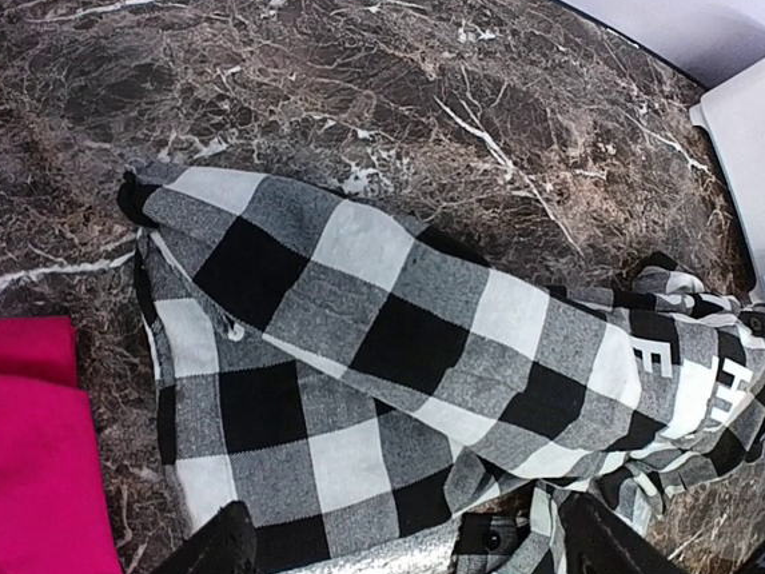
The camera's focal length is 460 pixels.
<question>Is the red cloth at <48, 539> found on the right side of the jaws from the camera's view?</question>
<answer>Nope.</answer>
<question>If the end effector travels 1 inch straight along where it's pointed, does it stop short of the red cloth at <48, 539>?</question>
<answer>Nope.</answer>
